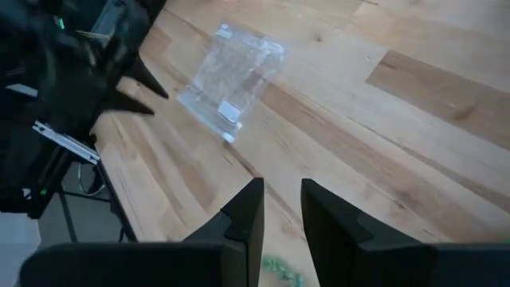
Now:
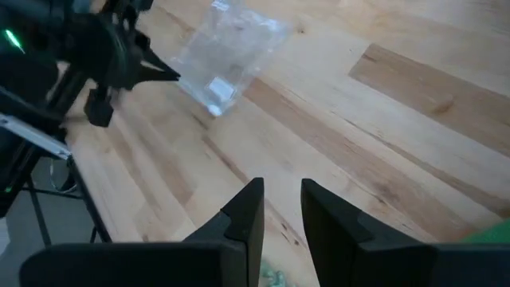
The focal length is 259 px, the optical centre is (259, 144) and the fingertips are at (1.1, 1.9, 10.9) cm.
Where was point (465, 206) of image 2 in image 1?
[489, 212]
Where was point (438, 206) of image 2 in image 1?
[461, 213]
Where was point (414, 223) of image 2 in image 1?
[436, 229]
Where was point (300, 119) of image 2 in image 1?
[317, 125]
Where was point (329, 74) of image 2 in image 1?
[346, 81]
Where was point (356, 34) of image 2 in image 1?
[373, 41]
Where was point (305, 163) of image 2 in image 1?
[324, 168]
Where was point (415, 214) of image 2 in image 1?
[437, 220]
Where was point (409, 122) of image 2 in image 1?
[429, 128]
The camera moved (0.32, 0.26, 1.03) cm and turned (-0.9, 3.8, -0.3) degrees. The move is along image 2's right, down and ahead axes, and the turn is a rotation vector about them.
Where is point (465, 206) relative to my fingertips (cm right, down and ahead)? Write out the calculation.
Same point in image 1: (489, 212)
Lens distortion: small
Corrected for the turn = (489, 212) rotated by (0.9, -3.8, 0.3) degrees = (459, 205)
Parallax in x = 459 - 465 = -6 px, too small to triangulate
Estimated depth ~ 21.0 cm
Right of the camera ~ 16.9 cm
Down from the camera ~ 5.0 cm
Offset = (right, down, depth) - fingertips = (16.9, 5.0, 21.0) - (1.1, 1.9, 10.9) = (15.8, 3.1, 10.1) cm
Between the fingers? no
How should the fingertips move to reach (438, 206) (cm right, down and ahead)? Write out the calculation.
Same point in image 1: (461, 213)
Lens distortion: small
Corrected for the turn = (461, 213) rotated by (0.9, -3.8, 0.3) degrees = (434, 206)
Parallax in x = 434 - 438 = -4 px, too small to triangulate
Estimated depth ~ 21.9 cm
Right of the camera ~ 15.3 cm
Down from the camera ~ 5.3 cm
Offset = (right, down, depth) - fingertips = (15.3, 5.3, 21.9) - (1.1, 1.9, 10.9) = (14.2, 3.4, 11.0) cm
Between the fingers? no
